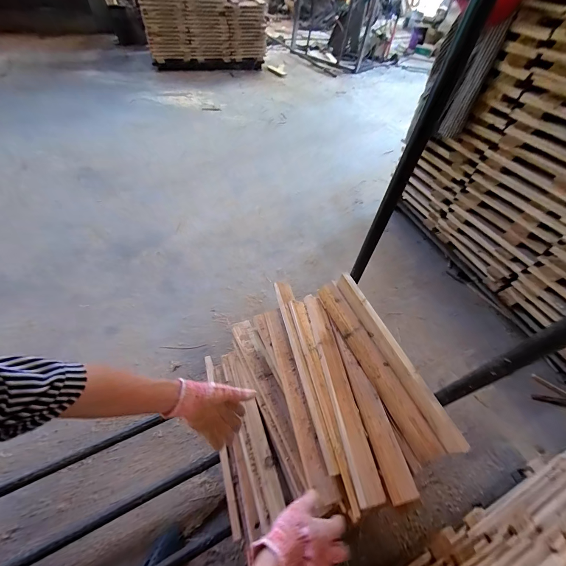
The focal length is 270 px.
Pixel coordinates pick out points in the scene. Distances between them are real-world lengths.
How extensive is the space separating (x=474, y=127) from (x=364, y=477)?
166.2cm

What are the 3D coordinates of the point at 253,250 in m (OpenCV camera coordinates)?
(-0.182, -0.206, 1.715)

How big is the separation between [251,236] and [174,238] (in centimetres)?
47.1

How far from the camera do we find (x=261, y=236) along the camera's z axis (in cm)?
179.4

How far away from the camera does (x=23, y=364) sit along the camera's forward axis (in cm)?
31.2

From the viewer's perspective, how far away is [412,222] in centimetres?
195.3

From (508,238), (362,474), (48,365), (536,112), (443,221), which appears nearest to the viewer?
(48,365)

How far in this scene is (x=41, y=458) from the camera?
3.191ft

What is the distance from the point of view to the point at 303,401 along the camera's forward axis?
678mm

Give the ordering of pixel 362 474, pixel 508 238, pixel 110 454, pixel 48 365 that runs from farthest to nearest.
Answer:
1. pixel 508 238
2. pixel 110 454
3. pixel 362 474
4. pixel 48 365

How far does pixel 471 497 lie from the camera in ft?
3.324

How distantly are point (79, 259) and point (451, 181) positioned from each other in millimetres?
2210

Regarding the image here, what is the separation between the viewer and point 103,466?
97.9 centimetres

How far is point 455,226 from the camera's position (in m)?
1.653

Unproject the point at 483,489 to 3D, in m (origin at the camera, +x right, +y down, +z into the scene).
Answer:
(0.750, 0.772, 1.023)

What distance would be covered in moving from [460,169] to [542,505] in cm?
149.0

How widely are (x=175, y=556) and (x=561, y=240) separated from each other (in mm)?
1838

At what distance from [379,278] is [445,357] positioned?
556mm

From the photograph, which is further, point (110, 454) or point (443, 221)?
point (443, 221)

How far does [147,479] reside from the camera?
3.160ft

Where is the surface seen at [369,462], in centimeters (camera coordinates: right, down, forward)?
(19.1, 39.4, 60.1)

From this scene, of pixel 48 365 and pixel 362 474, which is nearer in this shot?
pixel 48 365

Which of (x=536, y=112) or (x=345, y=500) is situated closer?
(x=345, y=500)
